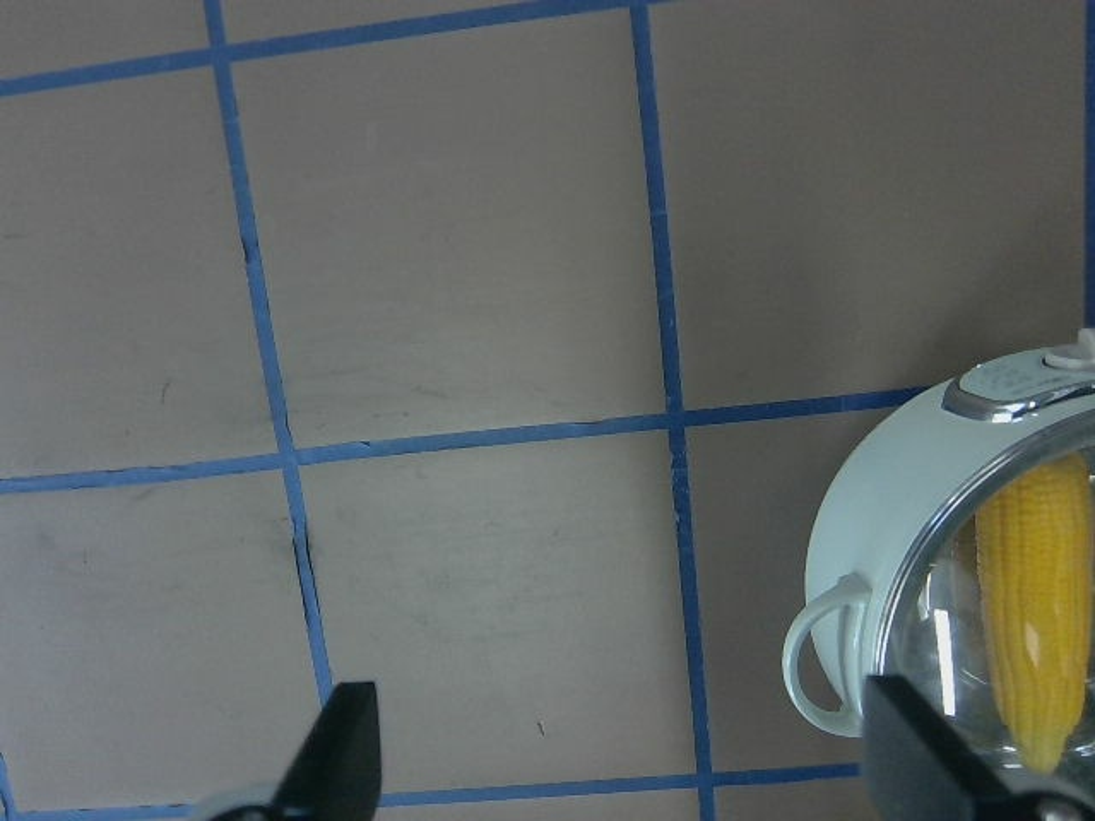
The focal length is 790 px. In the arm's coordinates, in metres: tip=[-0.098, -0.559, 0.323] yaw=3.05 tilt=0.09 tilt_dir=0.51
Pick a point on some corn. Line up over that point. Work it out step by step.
Corn: at (1035, 522)
Where the gripper would land: (610, 427)
Error right in the picture: about 0.201 m
Error up in the picture: about -0.029 m
Picture right, in the arm's axes = (cos(yaw), sin(yaw)) = (cos(3.05), sin(3.05)) = (-0.996, 0.091)
Picture up, in the arm's axes = (-sin(yaw), cos(yaw)) = (-0.091, -0.996)
Move = error right * picture right + error up * picture up = 0.201 * (-0.996, 0.091) + (-0.029) * (-0.091, -0.996) = (-0.198, 0.047) m
Goal = tip + move = (-0.098, -0.559) + (-0.198, 0.047) = (-0.296, -0.512) m
Length of the move = sqrt((-0.198)^2 + 0.047^2) = 0.204 m
Lined up to begin with (within 0.02 m)? 0.204 >= 0.02, so no
